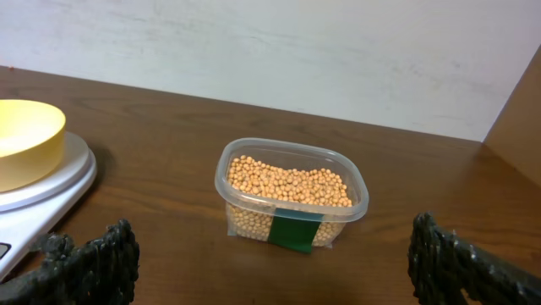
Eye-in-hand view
In this wrist-cam shot, is the scale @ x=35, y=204 right of the fingers? Format: JSON
Answer:
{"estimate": false}
Say whether the container @ x=250, y=208 is less than 10 centimetres from the pincer tips. Format: JSON
Answer:
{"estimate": false}
Along the approach vector, what's the offset from the TCP to the scale (centimetres)? Format: JSON
Answer:
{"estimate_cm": 14.5}
